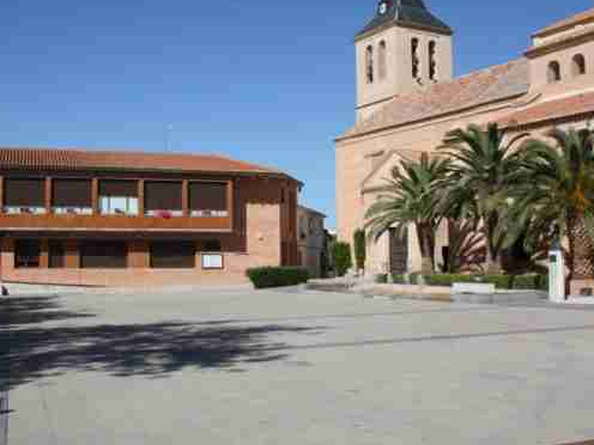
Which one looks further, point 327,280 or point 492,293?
point 327,280

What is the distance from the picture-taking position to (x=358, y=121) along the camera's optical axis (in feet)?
187

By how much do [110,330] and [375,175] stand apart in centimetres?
2583

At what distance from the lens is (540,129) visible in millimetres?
33535

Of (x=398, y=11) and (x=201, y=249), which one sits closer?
(x=201, y=249)

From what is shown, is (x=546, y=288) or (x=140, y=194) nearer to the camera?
(x=546, y=288)

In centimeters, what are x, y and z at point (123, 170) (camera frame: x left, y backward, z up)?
(961, -4021, 290)

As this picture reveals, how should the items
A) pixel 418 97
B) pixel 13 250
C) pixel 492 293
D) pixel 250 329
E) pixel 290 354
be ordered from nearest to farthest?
pixel 290 354
pixel 250 329
pixel 492 293
pixel 13 250
pixel 418 97

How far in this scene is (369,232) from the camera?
115ft

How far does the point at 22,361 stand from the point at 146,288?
29.1 metres

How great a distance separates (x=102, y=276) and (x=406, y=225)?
1709 cm

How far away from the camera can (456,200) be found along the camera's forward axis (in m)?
29.5

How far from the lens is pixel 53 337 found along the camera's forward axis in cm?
1527

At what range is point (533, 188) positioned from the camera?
25.8m

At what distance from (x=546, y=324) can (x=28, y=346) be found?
443 inches

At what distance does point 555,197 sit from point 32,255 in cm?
2690

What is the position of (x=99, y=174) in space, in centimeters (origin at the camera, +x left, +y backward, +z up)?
(1093, -4008, 270)

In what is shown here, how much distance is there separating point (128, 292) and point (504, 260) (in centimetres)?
1864

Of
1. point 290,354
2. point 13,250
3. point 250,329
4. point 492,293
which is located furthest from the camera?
point 13,250

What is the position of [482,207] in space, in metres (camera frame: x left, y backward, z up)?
(-6.76, -27.57, 0.54)

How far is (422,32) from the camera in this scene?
54727 millimetres

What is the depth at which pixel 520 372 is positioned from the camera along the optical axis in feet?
33.3

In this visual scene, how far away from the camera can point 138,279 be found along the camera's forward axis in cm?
4074
